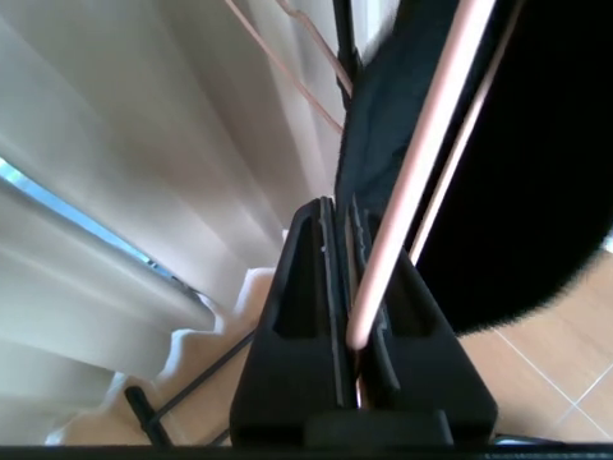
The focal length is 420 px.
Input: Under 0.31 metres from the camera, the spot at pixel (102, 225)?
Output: nope
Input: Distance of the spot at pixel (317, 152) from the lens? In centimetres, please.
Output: about 108.5 centimetres
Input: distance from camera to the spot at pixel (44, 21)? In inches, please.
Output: about 18.6 inches
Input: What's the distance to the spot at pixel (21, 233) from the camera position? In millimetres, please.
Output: about 617 millimetres
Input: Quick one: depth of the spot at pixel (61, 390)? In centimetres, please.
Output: about 100.1 centimetres
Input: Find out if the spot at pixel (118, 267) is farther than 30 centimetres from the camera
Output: yep
